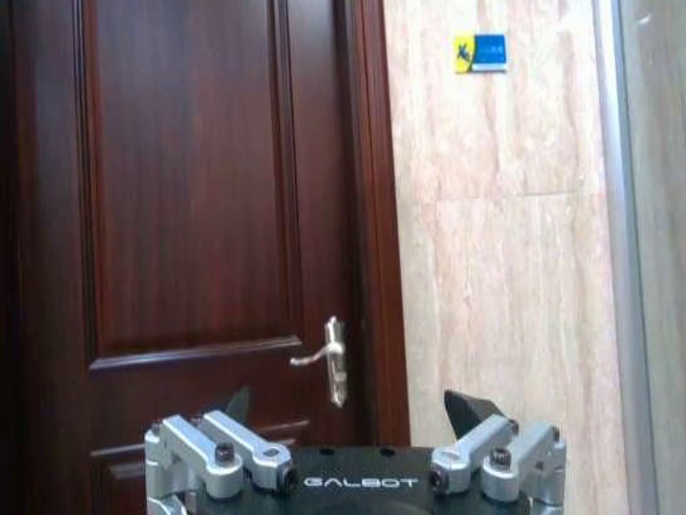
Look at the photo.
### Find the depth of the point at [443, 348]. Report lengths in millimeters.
It's about 836 millimeters away.

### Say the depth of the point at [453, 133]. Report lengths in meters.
Close to 0.872 meters.

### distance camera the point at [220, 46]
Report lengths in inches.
Approximately 34.9 inches.

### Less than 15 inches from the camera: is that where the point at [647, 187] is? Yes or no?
no

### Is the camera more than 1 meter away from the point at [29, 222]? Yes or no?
no

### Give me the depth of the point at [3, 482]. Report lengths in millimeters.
690 millimeters from the camera.

